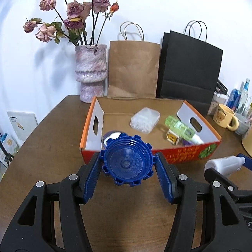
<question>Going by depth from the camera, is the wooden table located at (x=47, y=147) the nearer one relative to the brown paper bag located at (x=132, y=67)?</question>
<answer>Yes.</answer>
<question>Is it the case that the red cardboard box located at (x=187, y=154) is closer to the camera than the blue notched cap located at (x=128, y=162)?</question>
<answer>No.</answer>
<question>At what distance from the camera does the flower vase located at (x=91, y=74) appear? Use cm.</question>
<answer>38.9 cm.</answer>
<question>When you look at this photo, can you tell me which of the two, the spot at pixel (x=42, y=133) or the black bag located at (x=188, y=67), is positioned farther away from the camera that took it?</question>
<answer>The black bag located at (x=188, y=67).</answer>
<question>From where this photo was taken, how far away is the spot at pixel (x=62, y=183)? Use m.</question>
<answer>0.063 m.</answer>
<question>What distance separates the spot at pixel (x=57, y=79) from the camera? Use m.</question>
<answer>0.513 m.</answer>
